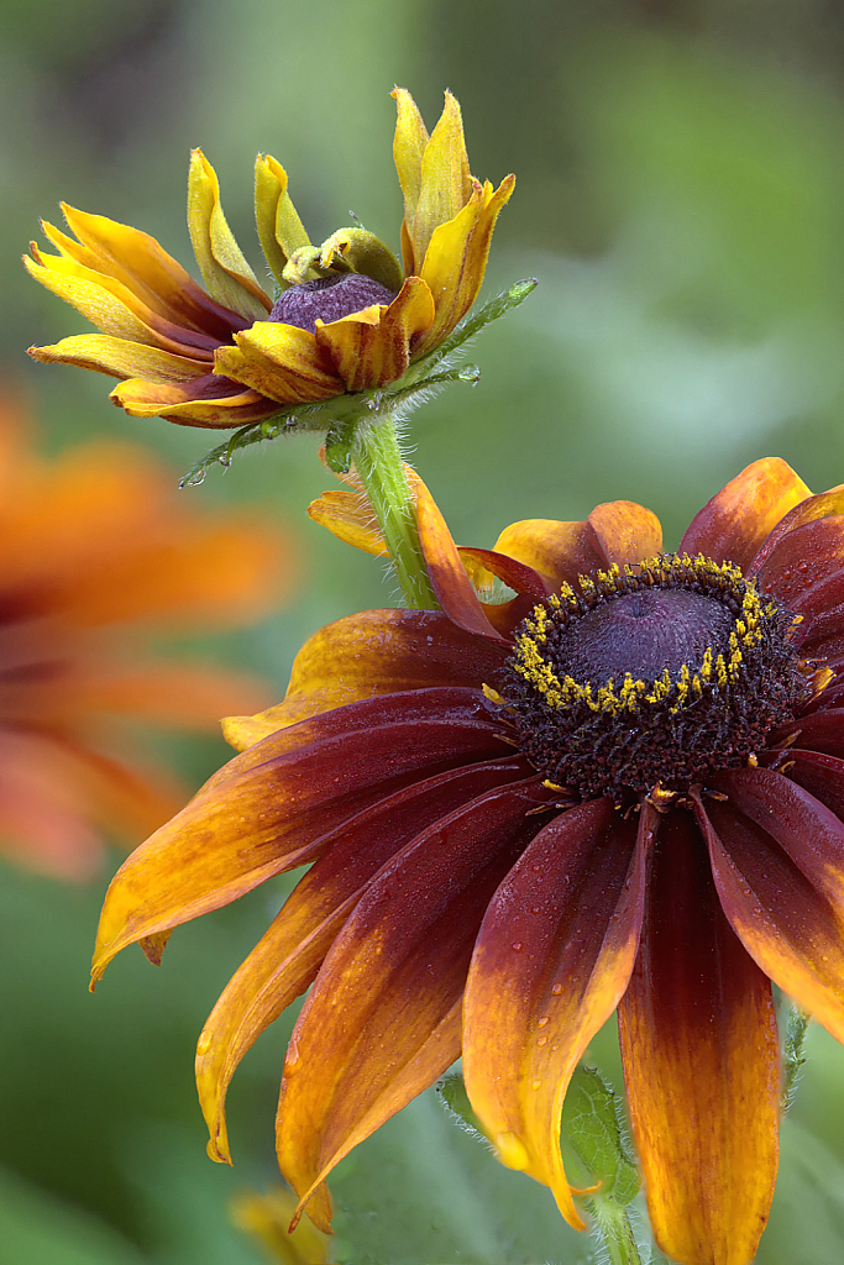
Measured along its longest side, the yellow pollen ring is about 2.0cm.
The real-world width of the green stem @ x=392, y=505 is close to 0.3cm.
